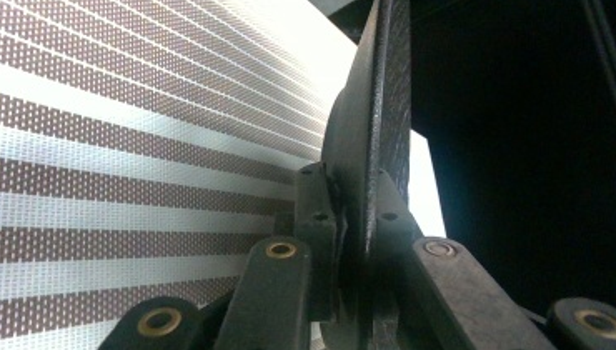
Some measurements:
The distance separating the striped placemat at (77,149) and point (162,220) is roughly 1.8 inches.
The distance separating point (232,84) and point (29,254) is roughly 5.6 inches.
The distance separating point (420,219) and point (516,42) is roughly 38.1 inches.
